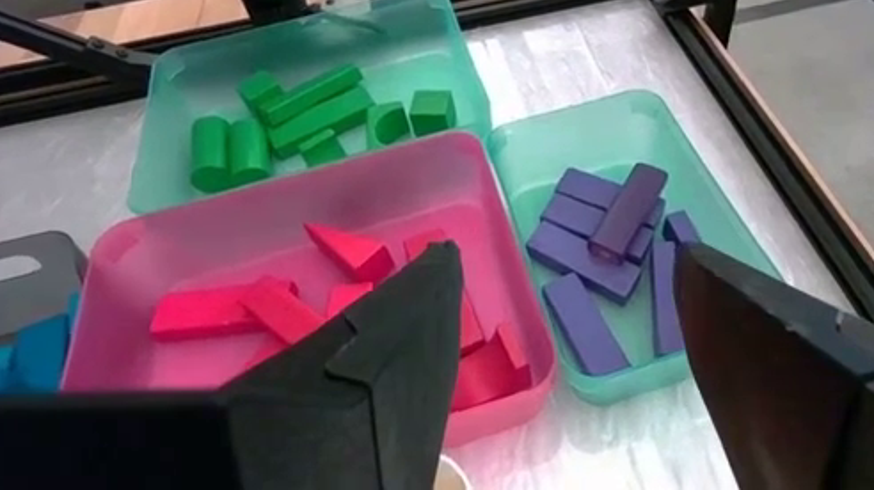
Would packing the pink block at (x=201, y=313) away shrink the tally of items right of the gripper in the camera's view?
no
Cutting the photo along a vertical line between the pink block at (x=201, y=313) and the purple block at (x=556, y=249), which half, right or left, would the purple block at (x=556, y=249) end up in?
right
